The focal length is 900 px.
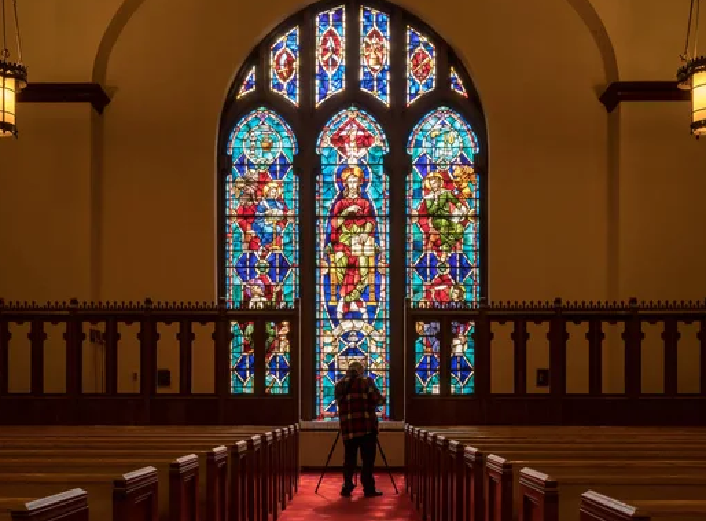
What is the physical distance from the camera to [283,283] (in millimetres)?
13176

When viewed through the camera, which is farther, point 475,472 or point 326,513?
point 326,513

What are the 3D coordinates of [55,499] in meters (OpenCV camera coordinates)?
(-0.86, 0.69, 2.57)

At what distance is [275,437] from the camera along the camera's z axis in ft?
23.6

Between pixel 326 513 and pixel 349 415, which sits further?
pixel 349 415

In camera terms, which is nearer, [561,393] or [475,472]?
[475,472]

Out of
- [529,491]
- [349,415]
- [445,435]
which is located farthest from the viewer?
[349,415]

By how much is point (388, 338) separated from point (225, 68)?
456 cm

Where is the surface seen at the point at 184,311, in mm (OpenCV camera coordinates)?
(-1793, 542, 9532)

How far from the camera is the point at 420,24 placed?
1348 centimetres

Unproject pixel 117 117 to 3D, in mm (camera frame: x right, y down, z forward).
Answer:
(-3351, -2031, 12765)

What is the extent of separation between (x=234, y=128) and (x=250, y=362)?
3536 millimetres

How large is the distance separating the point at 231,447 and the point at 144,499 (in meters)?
1.71

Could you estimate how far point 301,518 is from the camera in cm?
733

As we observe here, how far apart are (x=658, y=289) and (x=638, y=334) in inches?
121

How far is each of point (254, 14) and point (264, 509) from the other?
333 inches

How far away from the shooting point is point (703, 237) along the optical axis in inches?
477

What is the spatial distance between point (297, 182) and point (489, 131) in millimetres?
2921

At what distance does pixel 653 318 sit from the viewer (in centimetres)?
934

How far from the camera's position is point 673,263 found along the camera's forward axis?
12071 mm

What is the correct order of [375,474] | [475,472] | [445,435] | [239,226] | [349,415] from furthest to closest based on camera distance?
1. [239,226]
2. [375,474]
3. [349,415]
4. [445,435]
5. [475,472]

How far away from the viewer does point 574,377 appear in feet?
40.4

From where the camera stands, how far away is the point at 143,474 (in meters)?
3.40
